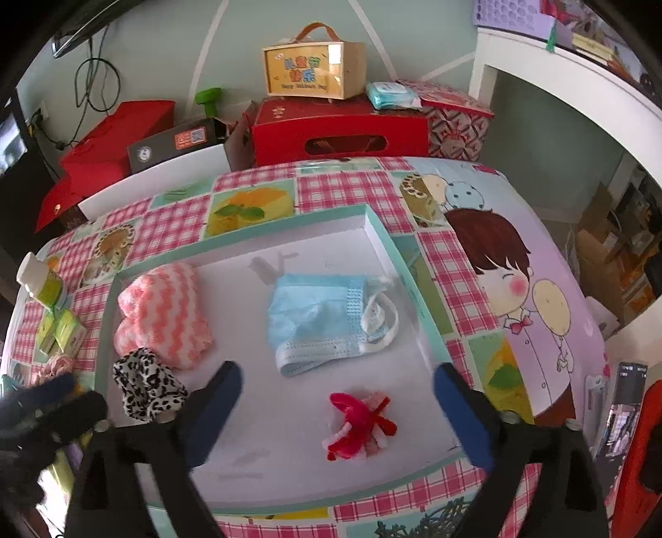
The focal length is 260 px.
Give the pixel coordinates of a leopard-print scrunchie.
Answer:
(145,383)

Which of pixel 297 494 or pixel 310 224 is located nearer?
pixel 297 494

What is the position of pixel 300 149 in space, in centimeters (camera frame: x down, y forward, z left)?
(-25.2, 39.7, 6.2)

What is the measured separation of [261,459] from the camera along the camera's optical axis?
5.72 inches

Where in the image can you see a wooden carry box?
[315,68]

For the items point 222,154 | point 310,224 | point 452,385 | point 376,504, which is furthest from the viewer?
point 222,154

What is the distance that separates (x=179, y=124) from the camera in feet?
1.627

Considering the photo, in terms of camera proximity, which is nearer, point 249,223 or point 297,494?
point 297,494

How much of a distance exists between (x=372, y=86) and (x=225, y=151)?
0.326m

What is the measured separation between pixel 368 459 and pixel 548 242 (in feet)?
1.090

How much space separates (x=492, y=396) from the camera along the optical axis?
16.1 cm

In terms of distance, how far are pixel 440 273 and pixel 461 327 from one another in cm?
5.9

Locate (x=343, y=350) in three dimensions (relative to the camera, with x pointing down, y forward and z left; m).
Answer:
(0.041, 0.176, -0.005)

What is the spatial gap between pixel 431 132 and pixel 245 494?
650 millimetres

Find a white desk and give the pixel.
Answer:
[579,87]

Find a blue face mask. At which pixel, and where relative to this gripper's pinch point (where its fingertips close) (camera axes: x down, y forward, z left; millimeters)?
[319, 315], offset (-20, 48, 13)

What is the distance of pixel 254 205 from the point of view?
0.289 metres

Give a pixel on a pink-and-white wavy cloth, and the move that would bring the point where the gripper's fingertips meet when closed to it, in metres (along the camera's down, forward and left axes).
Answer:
(164, 313), offset (-0.021, 0.026, 0.126)

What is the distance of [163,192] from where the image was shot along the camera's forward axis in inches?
12.72

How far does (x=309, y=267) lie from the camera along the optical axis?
233mm

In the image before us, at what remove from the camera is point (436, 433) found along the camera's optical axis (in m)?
0.152

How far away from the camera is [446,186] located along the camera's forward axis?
0.994 feet
